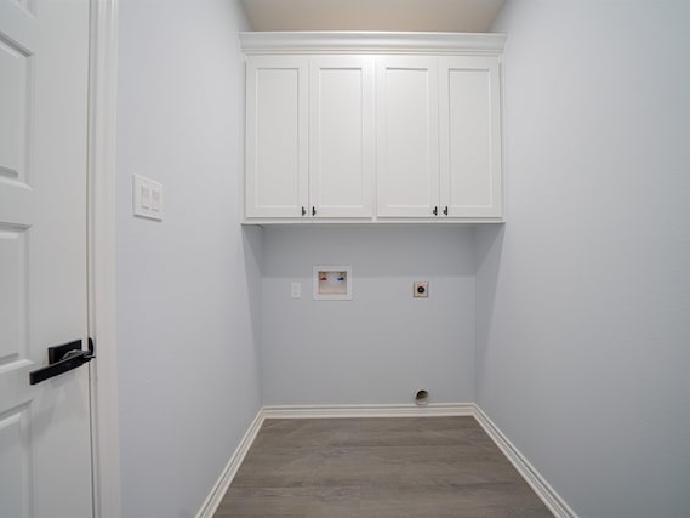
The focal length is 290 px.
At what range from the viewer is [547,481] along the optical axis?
138 cm

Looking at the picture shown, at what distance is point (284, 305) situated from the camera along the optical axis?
229 cm

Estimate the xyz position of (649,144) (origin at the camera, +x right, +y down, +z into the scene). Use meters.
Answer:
(0.99, -0.37, 0.89)

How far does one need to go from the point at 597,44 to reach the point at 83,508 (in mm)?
2263

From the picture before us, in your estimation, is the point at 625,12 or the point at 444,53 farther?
the point at 444,53

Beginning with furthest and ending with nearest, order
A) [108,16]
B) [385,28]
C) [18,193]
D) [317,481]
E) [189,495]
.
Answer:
[385,28] > [317,481] > [189,495] > [108,16] > [18,193]

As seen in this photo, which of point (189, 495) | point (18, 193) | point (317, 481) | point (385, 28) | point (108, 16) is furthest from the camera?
point (385, 28)

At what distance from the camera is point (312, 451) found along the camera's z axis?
1.83 metres

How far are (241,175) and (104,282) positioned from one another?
3.93ft

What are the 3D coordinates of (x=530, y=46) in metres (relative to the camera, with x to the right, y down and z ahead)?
(1.02, -1.16, 1.53)

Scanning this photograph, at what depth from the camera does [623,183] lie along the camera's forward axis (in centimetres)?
97

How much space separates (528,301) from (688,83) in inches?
41.9

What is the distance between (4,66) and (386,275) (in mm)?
2007

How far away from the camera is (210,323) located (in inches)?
56.6

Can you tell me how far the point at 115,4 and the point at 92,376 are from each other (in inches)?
41.4

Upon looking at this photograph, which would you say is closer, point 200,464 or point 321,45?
point 200,464

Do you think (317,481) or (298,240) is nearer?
(317,481)

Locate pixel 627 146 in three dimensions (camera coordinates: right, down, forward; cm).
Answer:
(99, -40, 96)

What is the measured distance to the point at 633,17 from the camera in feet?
3.04

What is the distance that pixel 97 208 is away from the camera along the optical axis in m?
0.83

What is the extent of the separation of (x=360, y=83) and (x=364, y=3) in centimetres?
46

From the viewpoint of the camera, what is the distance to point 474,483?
1.53 m

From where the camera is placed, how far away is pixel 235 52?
1.80m
